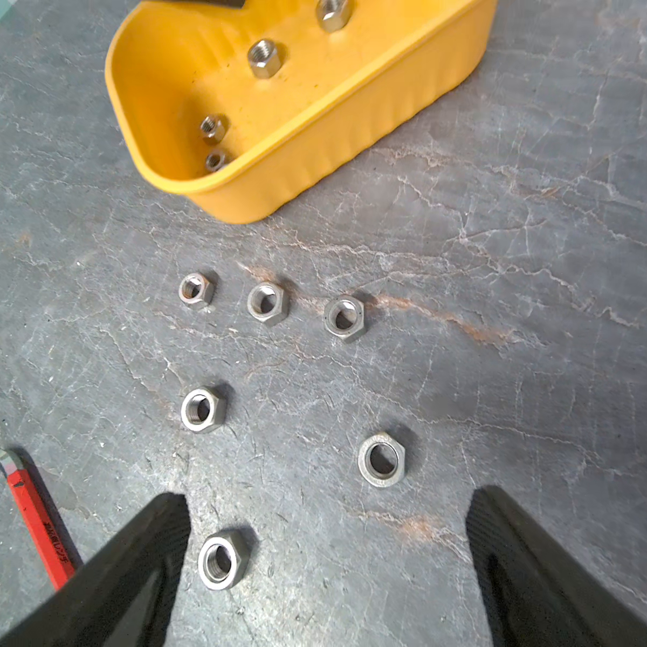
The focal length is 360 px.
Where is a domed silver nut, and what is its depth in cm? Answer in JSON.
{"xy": [225, 549], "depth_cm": 20.4}
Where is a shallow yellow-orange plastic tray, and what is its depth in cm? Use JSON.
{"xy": [358, 77], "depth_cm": 19.2}
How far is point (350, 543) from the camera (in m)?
0.19
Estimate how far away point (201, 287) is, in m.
0.25
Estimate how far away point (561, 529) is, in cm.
16.8
